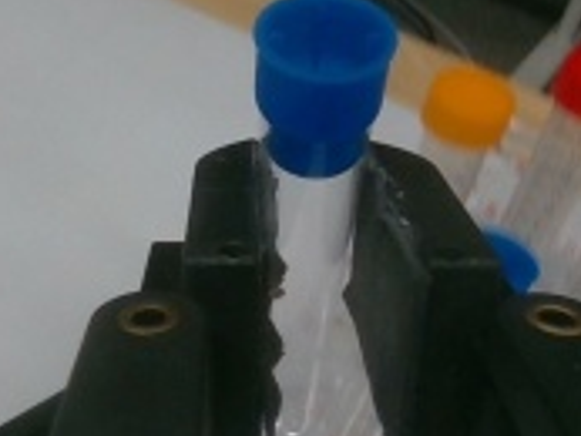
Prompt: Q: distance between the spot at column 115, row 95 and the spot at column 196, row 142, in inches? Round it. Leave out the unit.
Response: 2

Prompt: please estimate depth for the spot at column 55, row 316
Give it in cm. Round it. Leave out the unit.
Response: 26

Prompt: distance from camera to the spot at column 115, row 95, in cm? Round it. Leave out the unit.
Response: 35

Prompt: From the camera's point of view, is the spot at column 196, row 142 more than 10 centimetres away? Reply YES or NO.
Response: YES

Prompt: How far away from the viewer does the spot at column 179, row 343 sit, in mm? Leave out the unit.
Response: 66

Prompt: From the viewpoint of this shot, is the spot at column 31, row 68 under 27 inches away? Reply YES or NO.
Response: YES

